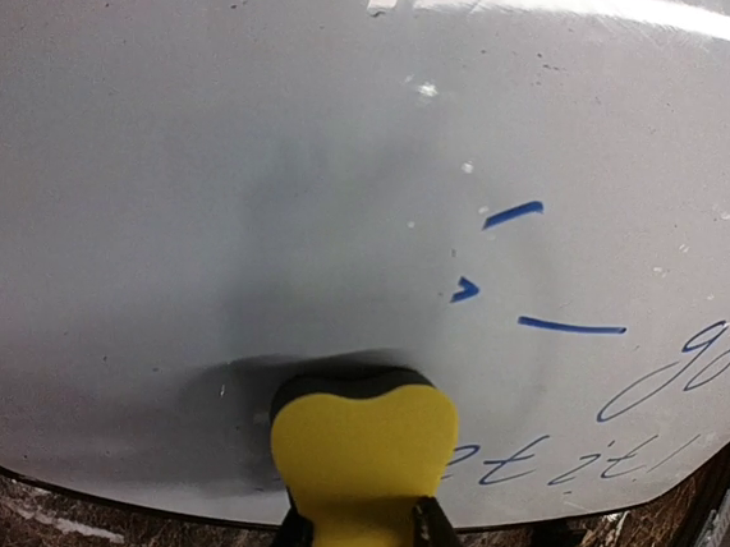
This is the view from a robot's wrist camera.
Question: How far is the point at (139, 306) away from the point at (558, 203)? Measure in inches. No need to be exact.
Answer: 3 in

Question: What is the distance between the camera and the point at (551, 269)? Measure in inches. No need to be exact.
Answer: 3 in

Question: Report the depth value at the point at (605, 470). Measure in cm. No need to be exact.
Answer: 17 cm

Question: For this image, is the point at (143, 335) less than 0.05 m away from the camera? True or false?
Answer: false

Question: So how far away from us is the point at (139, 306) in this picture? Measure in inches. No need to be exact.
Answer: 3 in

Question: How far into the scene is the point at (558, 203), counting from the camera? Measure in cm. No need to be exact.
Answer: 8 cm

